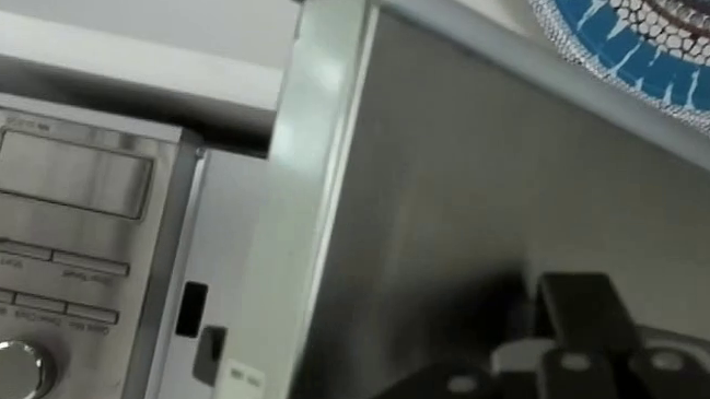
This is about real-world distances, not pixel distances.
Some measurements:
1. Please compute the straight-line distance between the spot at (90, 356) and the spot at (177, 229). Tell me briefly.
roughly 68 millimeters
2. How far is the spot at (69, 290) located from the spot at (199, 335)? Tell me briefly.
approx 61 millimeters
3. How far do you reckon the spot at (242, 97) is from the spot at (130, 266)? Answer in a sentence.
I'd say 91 millimeters.
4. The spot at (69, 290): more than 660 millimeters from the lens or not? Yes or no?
no
